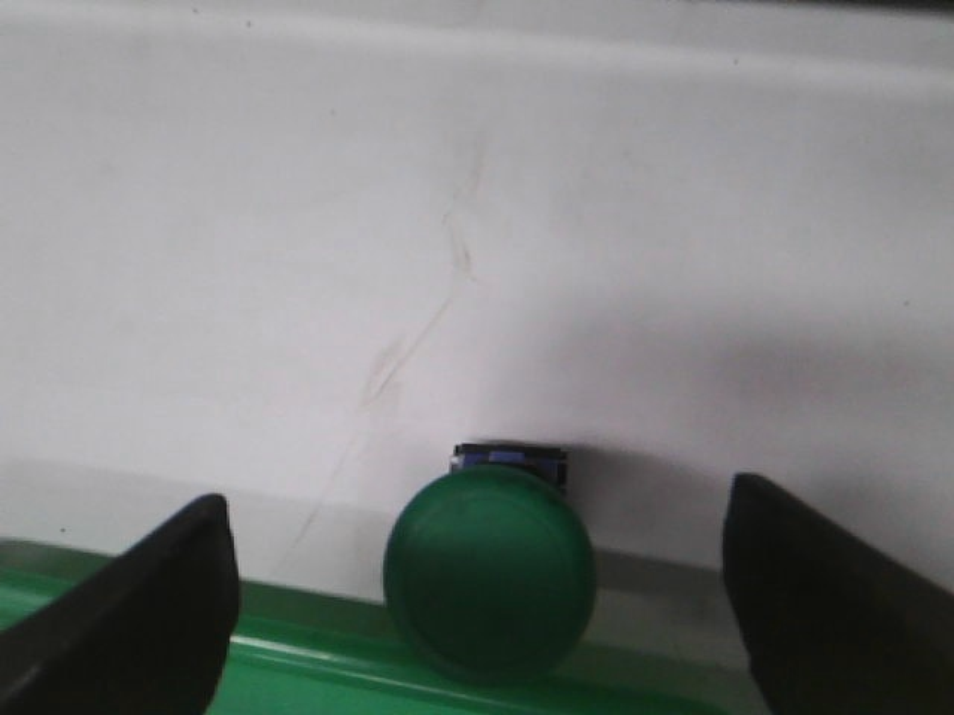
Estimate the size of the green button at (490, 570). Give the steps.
Physical size: about 3.8 cm
Opposite edges: (490, 465), (490, 682)
Apparent size = 682 - 465 = 217 px
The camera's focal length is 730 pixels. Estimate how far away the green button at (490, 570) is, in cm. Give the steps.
Distance = focal length * physical size / apparent size = 730 * 3.8 / 217 = 12.8 cm
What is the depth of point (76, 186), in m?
0.231
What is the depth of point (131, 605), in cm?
8.3
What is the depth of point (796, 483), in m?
0.202
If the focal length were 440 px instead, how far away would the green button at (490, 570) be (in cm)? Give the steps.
Distance = focal length * physical size / apparent size = 440 * 3.8 / 217 = 7.7 cm
